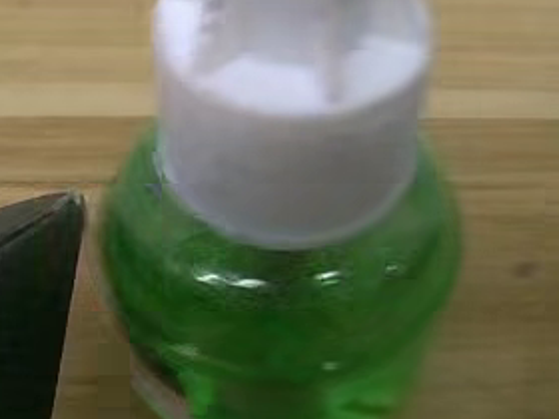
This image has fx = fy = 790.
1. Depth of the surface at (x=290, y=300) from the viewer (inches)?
3.0 in
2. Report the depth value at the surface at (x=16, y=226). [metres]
0.081 m
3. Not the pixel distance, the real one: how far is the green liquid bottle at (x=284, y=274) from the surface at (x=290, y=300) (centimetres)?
0.3 cm
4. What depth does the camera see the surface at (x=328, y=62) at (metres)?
0.060 m
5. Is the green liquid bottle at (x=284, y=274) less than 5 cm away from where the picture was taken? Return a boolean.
false
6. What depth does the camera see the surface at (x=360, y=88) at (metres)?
0.060 m
